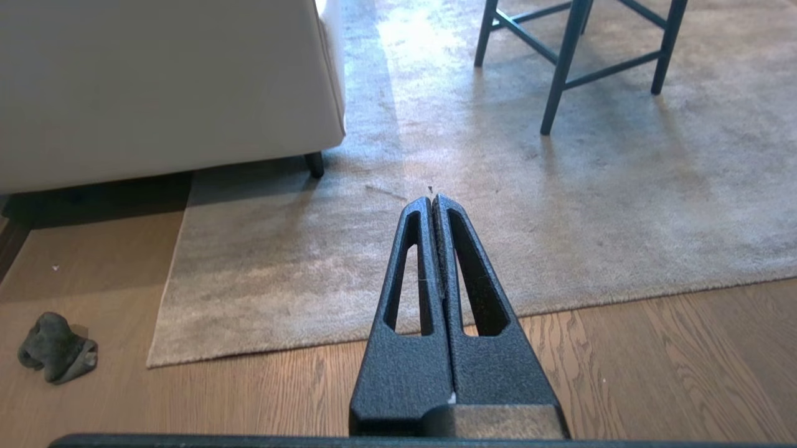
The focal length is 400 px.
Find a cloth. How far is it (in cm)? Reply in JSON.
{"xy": [56, 347], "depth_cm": 76.0}
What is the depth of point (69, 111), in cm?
73.7
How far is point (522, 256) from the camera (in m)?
0.857
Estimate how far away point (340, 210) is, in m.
0.967
